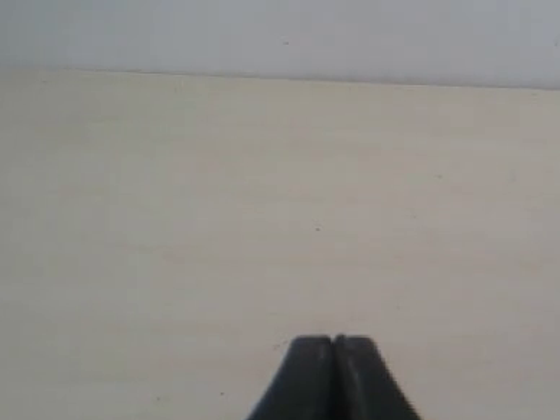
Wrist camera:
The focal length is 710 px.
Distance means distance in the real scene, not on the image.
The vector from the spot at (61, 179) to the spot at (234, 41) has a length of 0.24 m.
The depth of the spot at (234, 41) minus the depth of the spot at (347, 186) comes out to 0.17 m.
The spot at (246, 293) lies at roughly 0.41 m from the camera.
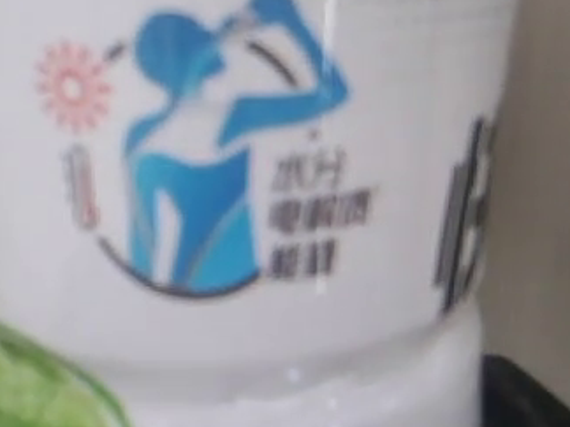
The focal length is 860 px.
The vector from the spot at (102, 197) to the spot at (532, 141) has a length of 0.08 m.
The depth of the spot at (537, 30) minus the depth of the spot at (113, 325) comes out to 0.05 m.
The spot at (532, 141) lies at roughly 0.13 m from the camera.
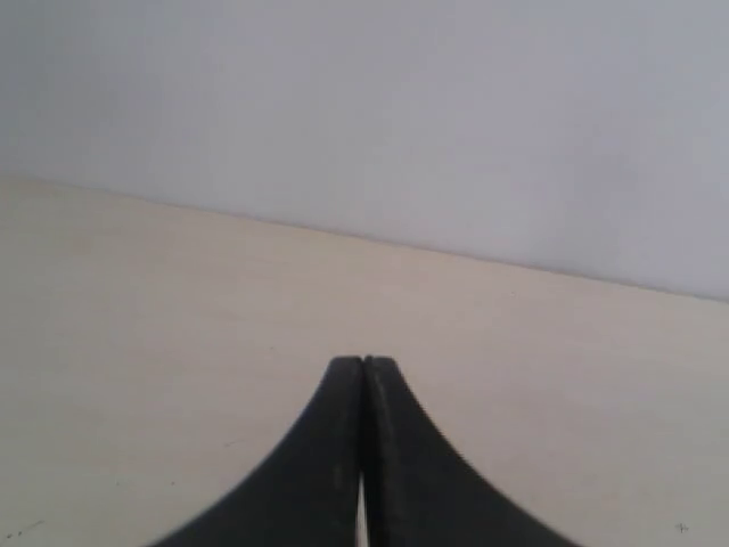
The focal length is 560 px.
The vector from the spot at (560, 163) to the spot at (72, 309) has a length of 0.55 m.
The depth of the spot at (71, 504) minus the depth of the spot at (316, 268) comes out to -0.29 m.
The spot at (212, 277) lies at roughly 0.54 m from the camera.
